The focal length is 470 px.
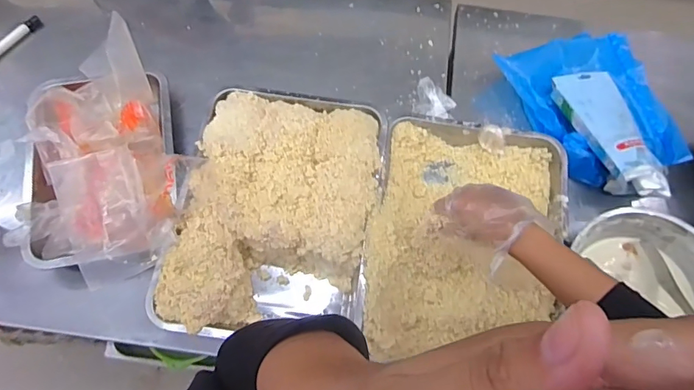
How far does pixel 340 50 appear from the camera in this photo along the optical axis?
833 mm

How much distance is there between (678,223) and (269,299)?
0.58 m

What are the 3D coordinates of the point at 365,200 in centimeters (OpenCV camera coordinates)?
(2.7, 0.7, 65.7)

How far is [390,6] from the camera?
87.3cm

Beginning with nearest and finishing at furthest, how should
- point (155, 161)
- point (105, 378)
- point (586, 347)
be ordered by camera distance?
point (586, 347) → point (155, 161) → point (105, 378)

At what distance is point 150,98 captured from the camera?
2.433 feet

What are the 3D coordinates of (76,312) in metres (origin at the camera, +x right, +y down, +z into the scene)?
(-0.397, 0.172, 0.683)

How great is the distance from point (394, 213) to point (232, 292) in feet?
0.82

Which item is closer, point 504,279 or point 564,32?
point 504,279

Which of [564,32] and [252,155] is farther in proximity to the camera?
[564,32]

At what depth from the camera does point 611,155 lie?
2.249ft

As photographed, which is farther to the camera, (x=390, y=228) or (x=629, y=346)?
(x=390, y=228)

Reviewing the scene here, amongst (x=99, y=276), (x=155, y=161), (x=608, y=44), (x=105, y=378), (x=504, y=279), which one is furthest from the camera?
(x=105, y=378)

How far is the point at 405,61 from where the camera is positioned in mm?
831

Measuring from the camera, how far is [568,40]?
0.80 meters

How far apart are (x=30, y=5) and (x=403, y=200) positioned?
0.91 metres

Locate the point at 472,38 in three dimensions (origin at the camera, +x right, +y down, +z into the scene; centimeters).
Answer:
(23.1, -28.7, 85.6)

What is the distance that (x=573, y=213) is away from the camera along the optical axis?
0.73 m

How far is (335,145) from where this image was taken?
2.251 feet

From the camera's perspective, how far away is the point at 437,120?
2.415 ft

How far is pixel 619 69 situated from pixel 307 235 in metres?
0.63

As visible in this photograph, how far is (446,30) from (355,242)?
467 millimetres

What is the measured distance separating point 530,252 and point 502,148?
27.2 centimetres
